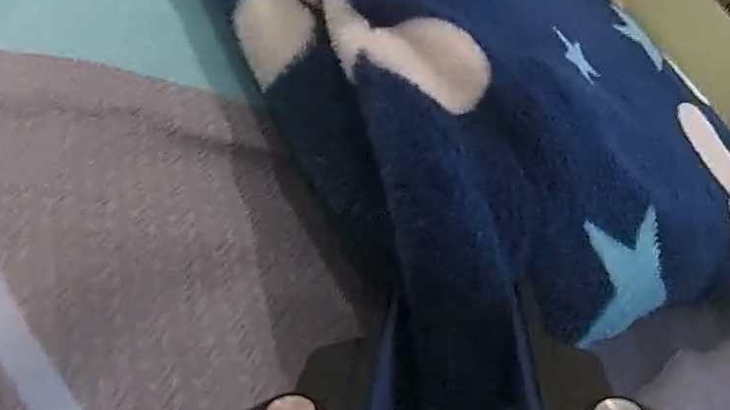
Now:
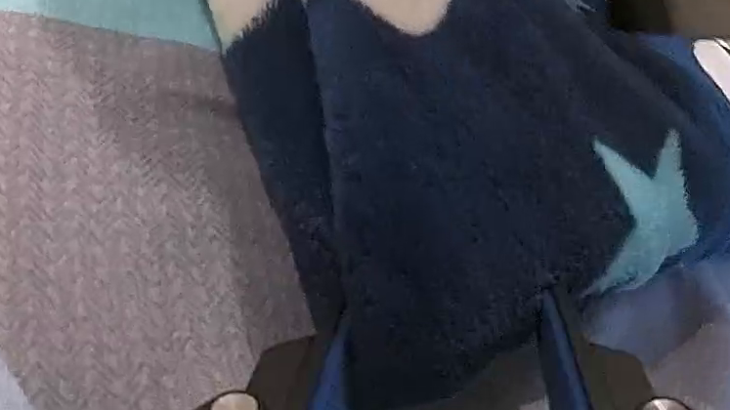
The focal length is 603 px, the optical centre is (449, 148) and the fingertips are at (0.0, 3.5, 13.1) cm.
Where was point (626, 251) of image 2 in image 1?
[606, 315]
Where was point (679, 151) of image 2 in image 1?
[656, 222]
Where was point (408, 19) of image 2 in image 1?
[450, 100]
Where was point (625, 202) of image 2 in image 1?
[607, 272]
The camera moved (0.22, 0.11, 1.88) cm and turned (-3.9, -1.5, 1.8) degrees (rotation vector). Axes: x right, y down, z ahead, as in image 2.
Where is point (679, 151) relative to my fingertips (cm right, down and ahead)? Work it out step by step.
Match in image 1: (656, 222)
Lens distortion: too large to triangulate
Estimated depth: about 15.0 cm
Right of the camera: about 6.1 cm
Down from the camera: about 0.1 cm
From the fingertips = (right, down, depth) - fingertips = (6.1, 0.1, 15.0) - (0.0, 3.5, 13.1) = (6.1, -3.4, 1.9) cm
Between the fingers? no
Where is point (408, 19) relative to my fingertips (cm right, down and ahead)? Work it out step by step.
Match in image 1: (450, 100)
Lens distortion: too large to triangulate
Estimated depth: about 12.0 cm
Right of the camera = (x - centre x) * depth / focal length = (408 - 449) * 12.0 / 603 = -0.8 cm
Down from the camera = (y - centre y) * depth / focal length = (19 - 148) * 12.0 / 603 = -2.6 cm
From the fingertips = (right, down, depth) - fingertips = (-0.8, -2.6, 12.0) - (0.0, 3.5, 13.1) = (-0.8, -6.1, -1.1) cm
Between the fingers? no
